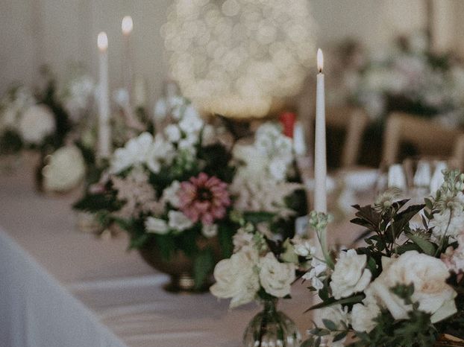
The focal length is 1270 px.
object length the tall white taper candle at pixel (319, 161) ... 0.38 m
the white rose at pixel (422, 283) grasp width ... 0.09 m
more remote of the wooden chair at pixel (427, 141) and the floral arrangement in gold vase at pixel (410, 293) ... the wooden chair
